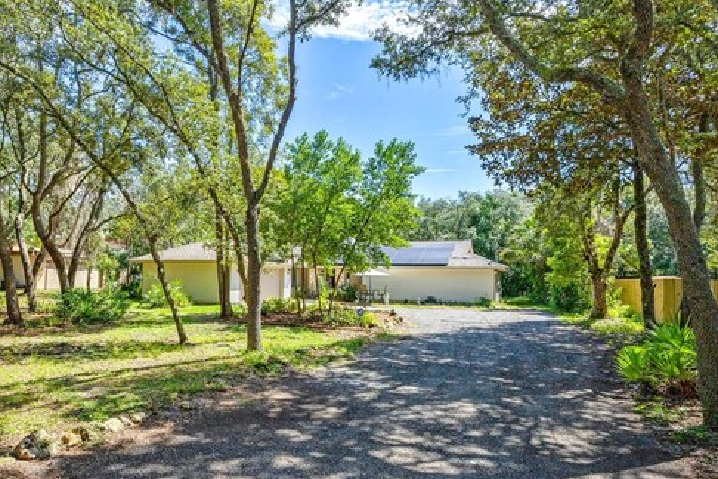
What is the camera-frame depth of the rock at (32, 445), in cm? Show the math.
Opposite edges: (12, 450), (52, 450)
Actual size parallel to the image plane ≈ 34.2 cm
Apparent size = 52 - 12 = 40 px
Focal length ≈ 490 px
Depth = focal length * actual size / apparent size = 490 * 34.2 / 40 = 418.9 cm
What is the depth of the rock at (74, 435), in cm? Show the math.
Opposite edges: (59, 442), (89, 431)
Actual size parallel to the image plane ≈ 28.7 cm
Apparent size = sqrt((89 - 59)^2 + (442 - 431)^2) = 32 px
Depth = focal length * actual size / apparent size = 490 * 28.7 / 32 = 439.5 cm
